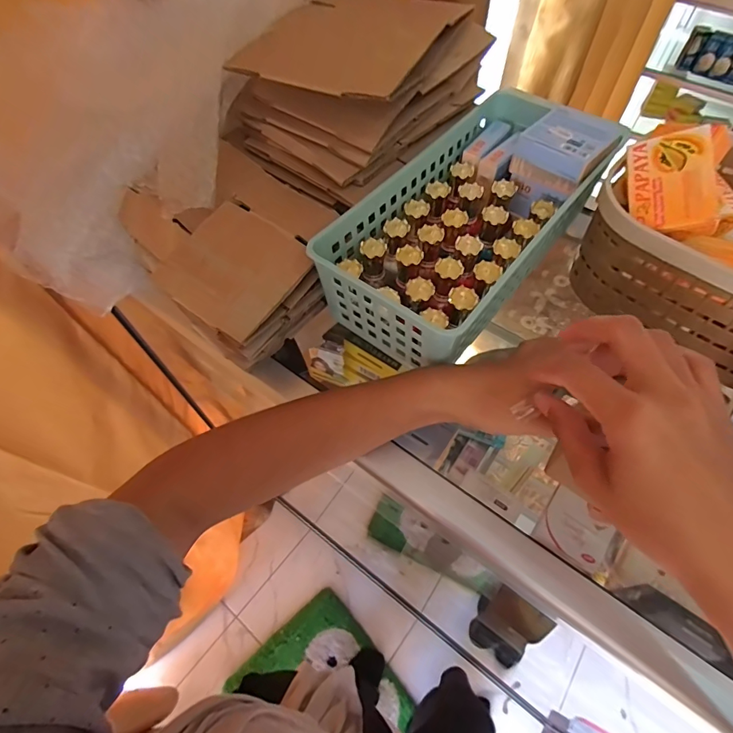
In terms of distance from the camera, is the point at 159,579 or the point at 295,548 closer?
the point at 159,579

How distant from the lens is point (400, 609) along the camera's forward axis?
1177 mm

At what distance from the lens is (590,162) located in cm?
34.4

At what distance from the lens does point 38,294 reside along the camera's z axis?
18.23 inches

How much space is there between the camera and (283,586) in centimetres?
122.4

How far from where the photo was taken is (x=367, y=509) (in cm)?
128.1

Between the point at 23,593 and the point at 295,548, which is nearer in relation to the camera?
the point at 23,593

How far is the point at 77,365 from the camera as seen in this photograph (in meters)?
0.535

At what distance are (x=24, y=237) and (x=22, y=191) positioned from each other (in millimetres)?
58

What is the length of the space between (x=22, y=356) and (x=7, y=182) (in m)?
0.186

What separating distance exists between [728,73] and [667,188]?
56.44 inches

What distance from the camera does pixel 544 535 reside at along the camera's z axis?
1.564ft

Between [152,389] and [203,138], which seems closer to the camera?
[203,138]

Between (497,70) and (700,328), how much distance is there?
0.818m

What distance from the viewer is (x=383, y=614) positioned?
1.174m

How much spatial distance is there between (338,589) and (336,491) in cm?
27.3

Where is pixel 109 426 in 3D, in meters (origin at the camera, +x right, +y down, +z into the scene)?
(-0.367, 0.086, 0.604)

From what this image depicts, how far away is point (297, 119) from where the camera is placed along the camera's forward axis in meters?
0.397

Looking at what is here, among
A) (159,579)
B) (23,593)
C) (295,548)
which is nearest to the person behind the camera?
(23,593)

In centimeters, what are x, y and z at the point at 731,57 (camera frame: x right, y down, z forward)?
(103.0, -87.1, 118.9)

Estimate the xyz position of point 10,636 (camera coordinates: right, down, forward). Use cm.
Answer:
(-16.3, 12.4, 19.3)

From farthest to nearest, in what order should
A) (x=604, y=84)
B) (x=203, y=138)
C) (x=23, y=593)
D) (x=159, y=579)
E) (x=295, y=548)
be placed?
(x=295, y=548) > (x=604, y=84) > (x=203, y=138) > (x=159, y=579) > (x=23, y=593)

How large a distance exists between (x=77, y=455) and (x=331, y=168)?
522 millimetres
